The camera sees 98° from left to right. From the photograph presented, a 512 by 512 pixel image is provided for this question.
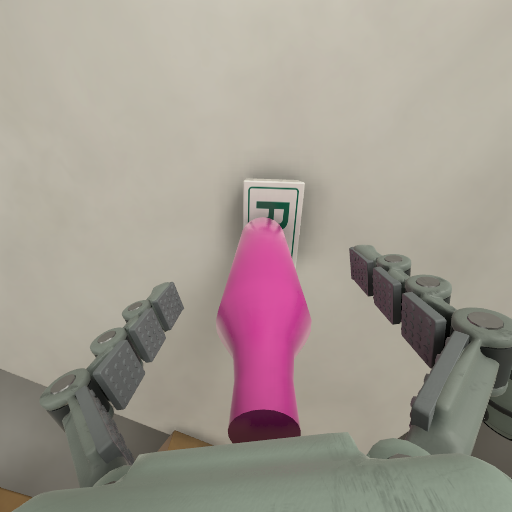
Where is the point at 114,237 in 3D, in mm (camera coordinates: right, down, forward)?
(-189, -25, 297)

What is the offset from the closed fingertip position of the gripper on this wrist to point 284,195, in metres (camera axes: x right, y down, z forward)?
(0.026, -0.079, 0.083)

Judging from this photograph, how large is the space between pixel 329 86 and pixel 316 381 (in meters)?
0.426

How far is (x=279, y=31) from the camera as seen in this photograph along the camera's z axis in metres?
0.214

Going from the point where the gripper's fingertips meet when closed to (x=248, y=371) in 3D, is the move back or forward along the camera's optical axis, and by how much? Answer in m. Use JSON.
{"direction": "back", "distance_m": 0.073}

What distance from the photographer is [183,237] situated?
0.295 m

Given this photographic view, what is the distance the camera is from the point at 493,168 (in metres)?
0.254

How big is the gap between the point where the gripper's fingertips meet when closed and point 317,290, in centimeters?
19.4

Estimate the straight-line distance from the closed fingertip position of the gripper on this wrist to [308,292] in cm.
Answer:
19.1

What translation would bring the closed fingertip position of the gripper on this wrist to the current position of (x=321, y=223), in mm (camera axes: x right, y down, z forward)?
(80, -57, 134)

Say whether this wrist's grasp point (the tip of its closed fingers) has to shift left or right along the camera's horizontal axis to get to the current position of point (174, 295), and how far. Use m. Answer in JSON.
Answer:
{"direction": "left", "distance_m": 0.058}

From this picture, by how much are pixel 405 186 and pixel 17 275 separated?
540 mm

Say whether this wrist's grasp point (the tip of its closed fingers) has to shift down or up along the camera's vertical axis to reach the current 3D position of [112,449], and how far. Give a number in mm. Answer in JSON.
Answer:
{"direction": "down", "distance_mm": 37}

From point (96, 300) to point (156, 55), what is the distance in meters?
0.324

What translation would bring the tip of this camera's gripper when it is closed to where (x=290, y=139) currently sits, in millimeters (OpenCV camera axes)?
(35, -146, 99)

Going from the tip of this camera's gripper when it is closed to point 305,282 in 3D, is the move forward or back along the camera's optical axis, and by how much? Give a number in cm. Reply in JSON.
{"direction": "forward", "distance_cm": 16.7}

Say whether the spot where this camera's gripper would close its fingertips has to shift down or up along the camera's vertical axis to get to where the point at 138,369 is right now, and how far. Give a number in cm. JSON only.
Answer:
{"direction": "down", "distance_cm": 3.8}

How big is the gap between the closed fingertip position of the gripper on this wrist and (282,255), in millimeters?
22

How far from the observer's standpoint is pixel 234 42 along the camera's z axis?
21.8cm

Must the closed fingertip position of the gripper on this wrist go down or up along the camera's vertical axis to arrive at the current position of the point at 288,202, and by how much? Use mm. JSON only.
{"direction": "up", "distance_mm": 72}
